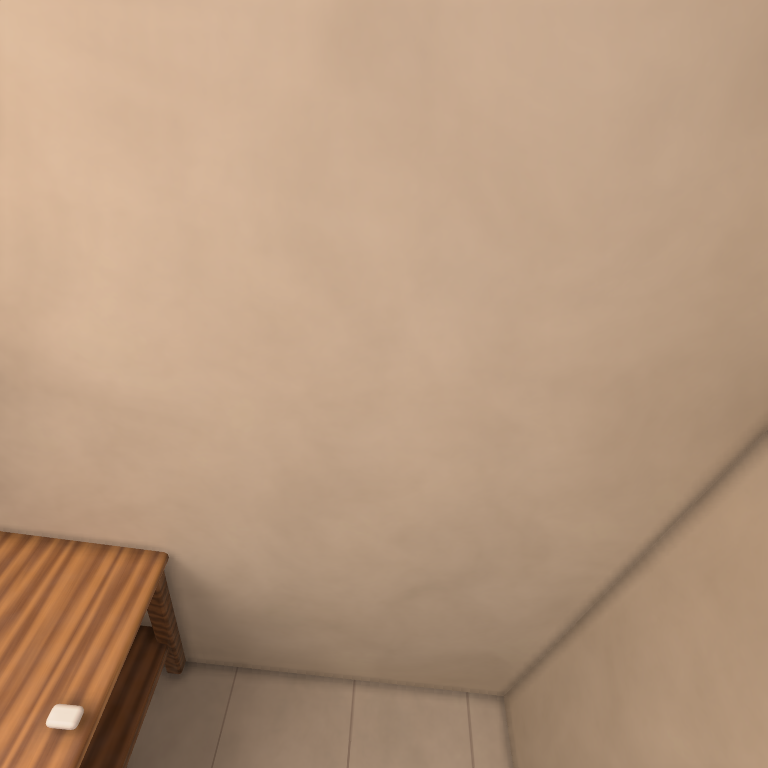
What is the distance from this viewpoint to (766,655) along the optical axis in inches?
32.82

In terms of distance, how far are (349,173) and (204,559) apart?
1.107 metres

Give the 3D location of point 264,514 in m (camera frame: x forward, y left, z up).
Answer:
(1.146, 0.293, -0.320)

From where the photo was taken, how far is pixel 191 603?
4.799ft

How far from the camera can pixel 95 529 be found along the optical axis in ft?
3.997

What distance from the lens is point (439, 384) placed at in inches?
34.01

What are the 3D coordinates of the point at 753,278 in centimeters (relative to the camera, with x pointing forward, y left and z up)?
(70.8, -55.9, 16.0)

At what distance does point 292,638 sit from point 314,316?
1.292 m

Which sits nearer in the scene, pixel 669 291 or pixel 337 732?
pixel 669 291

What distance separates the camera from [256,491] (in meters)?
1.089

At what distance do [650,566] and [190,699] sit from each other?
1602 millimetres

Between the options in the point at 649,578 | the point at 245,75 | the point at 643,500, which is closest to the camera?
the point at 245,75

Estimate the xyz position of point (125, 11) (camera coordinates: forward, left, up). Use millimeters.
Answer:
(535, 295, 426)

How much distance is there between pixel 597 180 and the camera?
62.9 cm

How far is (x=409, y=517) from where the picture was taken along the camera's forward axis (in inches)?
44.47

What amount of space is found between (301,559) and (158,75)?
110.5 centimetres

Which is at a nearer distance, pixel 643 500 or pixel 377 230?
pixel 377 230

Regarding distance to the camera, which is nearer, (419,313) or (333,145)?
(333,145)

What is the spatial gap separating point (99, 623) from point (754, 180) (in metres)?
1.526

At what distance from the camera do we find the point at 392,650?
162.7 centimetres

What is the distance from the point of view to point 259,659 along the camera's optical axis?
5.663ft

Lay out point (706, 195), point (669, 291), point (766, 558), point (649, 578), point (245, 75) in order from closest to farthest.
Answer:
point (245, 75) < point (706, 195) < point (669, 291) < point (766, 558) < point (649, 578)

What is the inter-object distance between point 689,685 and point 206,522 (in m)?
1.145
